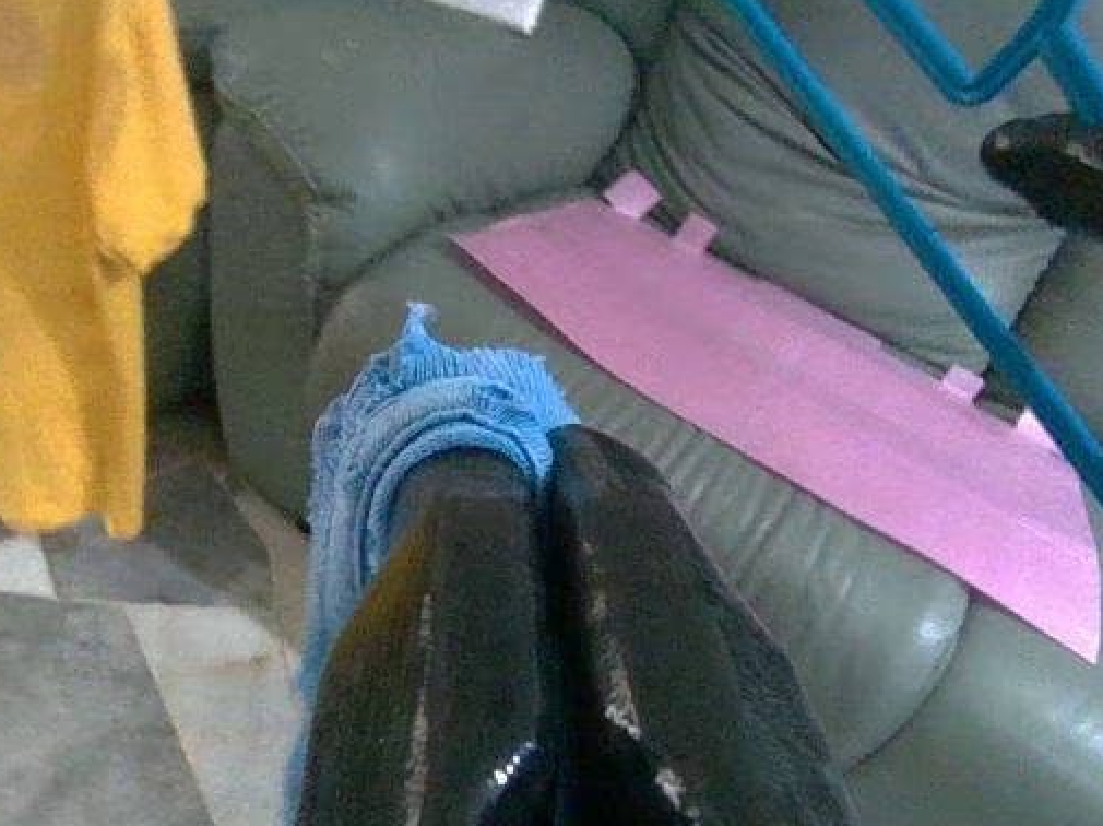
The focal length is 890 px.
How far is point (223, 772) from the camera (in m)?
0.819
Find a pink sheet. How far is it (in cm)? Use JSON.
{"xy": [767, 372], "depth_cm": 82.1}
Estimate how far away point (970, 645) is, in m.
0.644
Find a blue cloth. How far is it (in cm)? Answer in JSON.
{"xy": [427, 396], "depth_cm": 9.6}
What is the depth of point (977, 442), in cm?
85.6
